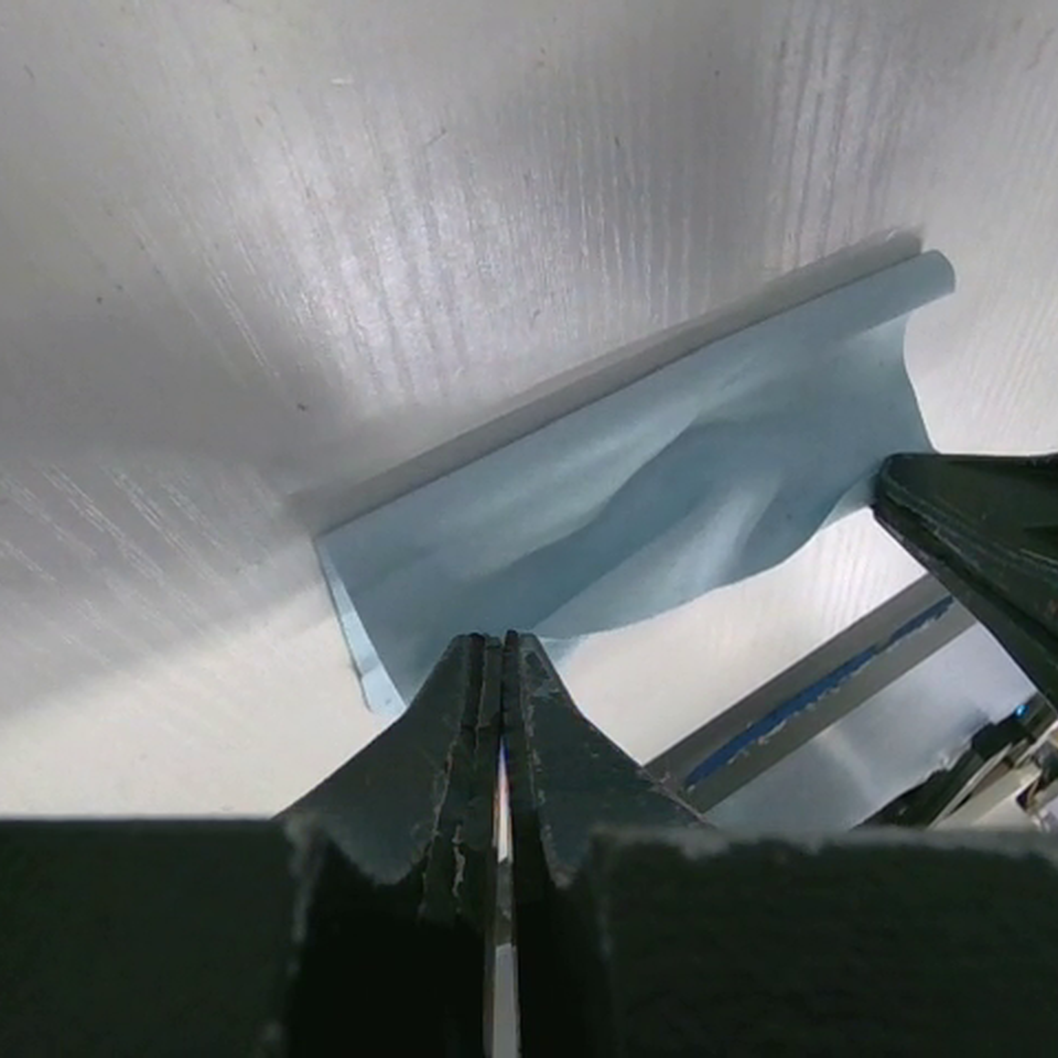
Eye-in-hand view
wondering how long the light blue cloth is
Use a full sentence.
Measured end to end, the light blue cloth is approximately 0.131 m.
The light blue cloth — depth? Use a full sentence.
The depth of the light blue cloth is 0.187 m.
